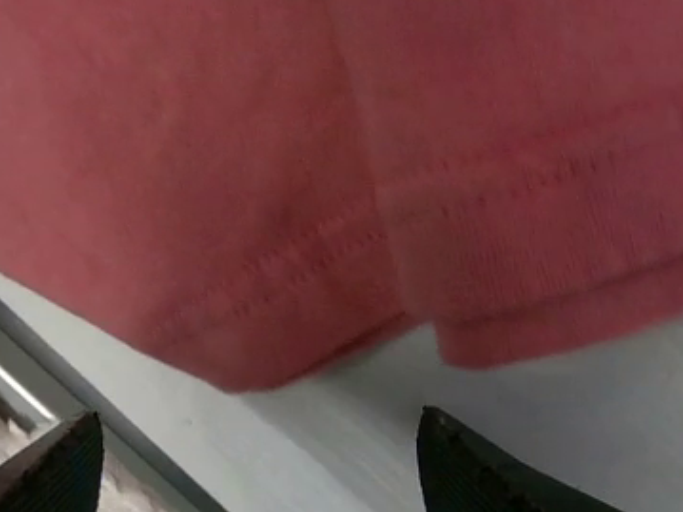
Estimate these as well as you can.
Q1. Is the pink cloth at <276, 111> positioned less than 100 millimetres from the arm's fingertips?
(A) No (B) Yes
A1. (B) Yes

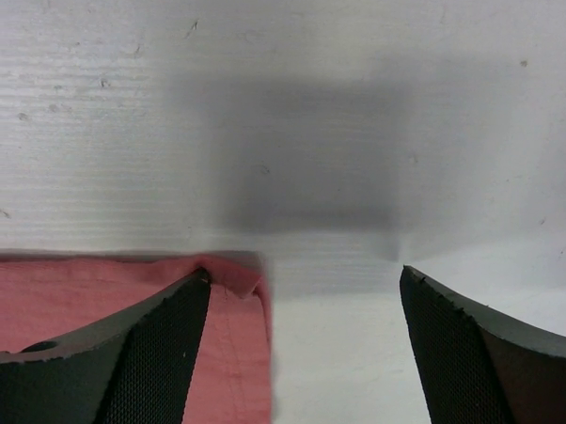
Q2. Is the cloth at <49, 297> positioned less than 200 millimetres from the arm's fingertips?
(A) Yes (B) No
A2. (A) Yes

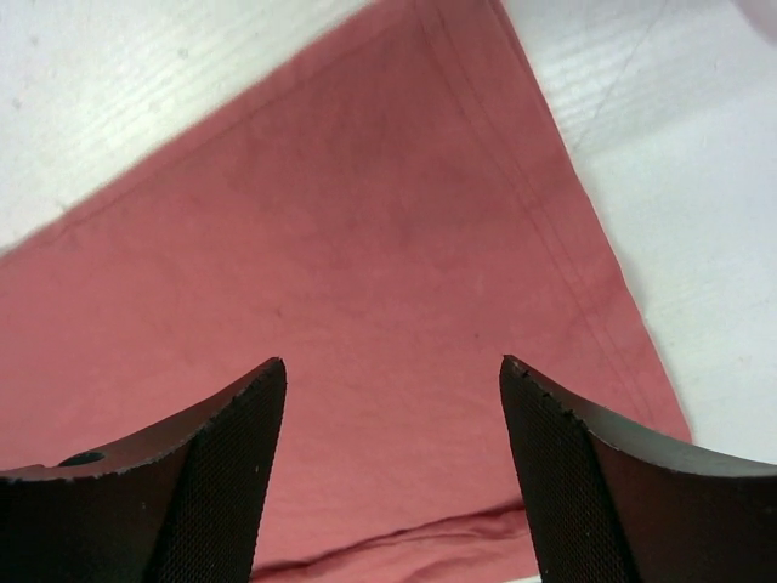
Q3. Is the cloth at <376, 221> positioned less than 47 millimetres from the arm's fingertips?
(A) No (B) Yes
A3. (A) No

